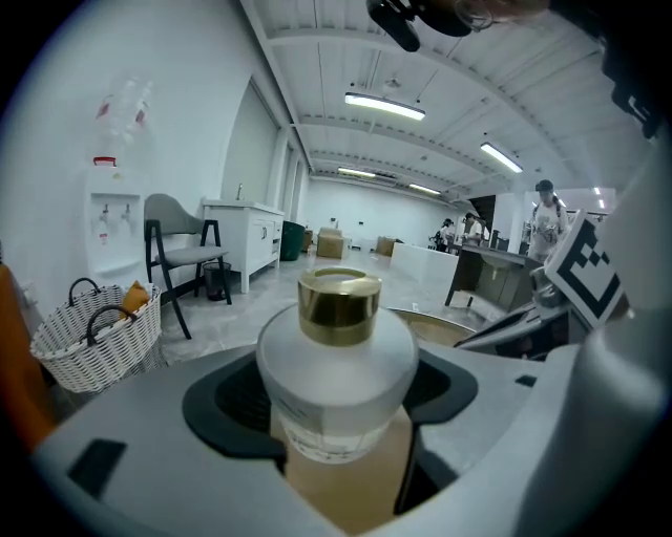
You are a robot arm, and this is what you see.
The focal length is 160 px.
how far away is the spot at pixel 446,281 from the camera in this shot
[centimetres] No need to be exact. Roughly 261cm from the viewpoint.
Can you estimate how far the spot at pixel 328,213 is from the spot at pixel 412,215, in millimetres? The distance is about 3022mm.
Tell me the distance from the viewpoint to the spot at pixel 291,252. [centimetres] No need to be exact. Its depth is about 267cm.
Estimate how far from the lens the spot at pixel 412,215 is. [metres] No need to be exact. Roughly 5.29m from the viewpoint.
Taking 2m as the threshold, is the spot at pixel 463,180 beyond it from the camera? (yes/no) yes
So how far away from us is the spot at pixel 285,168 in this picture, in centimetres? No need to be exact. It's roughly 341cm from the lens.
